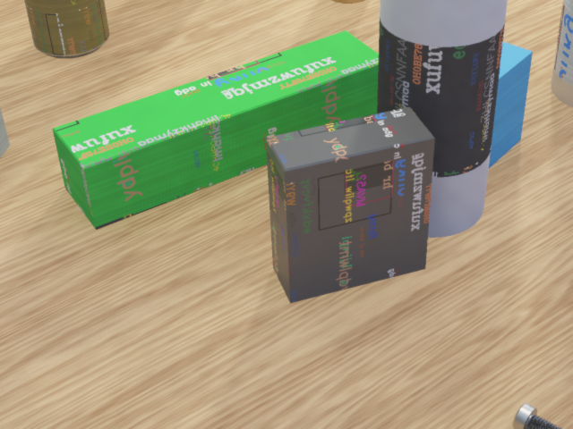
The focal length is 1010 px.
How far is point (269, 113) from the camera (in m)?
0.574
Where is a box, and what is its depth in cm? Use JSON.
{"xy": [349, 202], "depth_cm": 47.4}
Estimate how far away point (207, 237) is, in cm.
54.5
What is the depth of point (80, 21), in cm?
68.2
